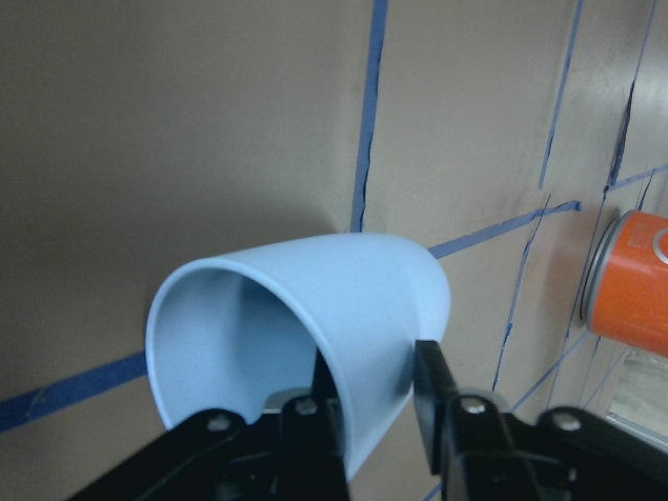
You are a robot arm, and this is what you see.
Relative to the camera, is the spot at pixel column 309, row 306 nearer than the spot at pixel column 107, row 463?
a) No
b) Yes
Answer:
b
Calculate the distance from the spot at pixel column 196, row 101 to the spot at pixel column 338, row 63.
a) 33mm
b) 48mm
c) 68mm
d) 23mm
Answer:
c
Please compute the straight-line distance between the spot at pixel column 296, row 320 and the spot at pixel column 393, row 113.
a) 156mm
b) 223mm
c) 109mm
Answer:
c
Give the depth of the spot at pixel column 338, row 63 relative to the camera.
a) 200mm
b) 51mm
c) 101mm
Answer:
a
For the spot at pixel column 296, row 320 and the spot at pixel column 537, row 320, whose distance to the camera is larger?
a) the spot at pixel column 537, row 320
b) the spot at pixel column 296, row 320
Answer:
a
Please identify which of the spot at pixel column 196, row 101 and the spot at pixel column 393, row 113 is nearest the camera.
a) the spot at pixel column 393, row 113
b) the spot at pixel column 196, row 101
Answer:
b
